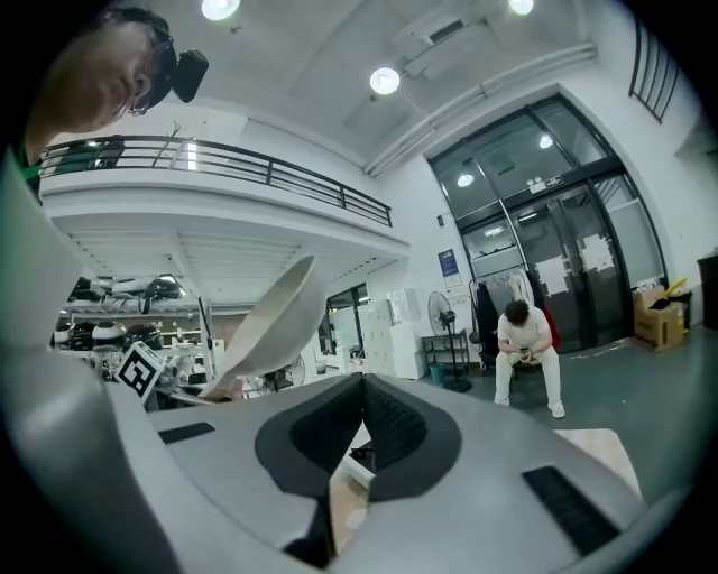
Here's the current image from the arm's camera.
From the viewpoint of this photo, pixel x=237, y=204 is 149.5 centimeters away.
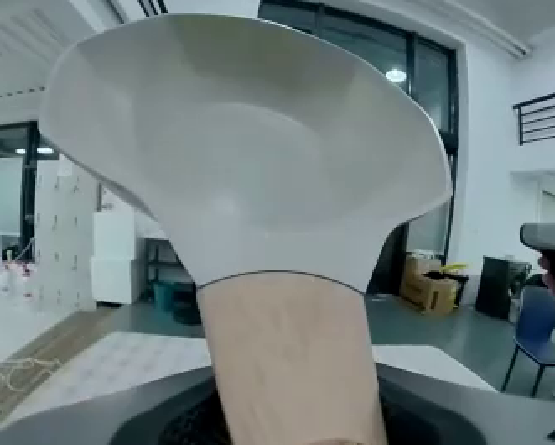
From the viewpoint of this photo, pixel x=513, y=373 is 159.7 centimeters away.
